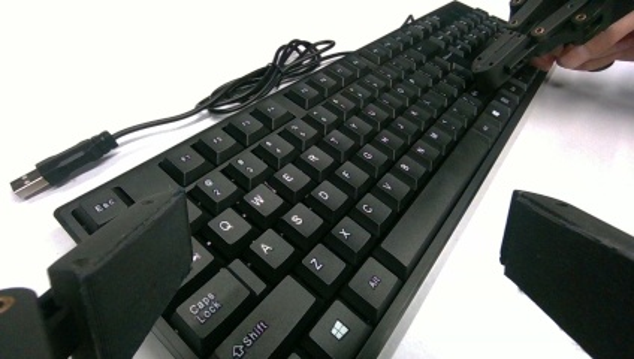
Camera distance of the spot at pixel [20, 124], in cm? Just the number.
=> 17.4
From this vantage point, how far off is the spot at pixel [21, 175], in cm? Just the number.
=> 15.4
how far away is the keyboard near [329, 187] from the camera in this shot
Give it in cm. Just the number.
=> 15.3
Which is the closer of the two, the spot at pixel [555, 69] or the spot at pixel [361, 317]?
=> spot at pixel [361, 317]
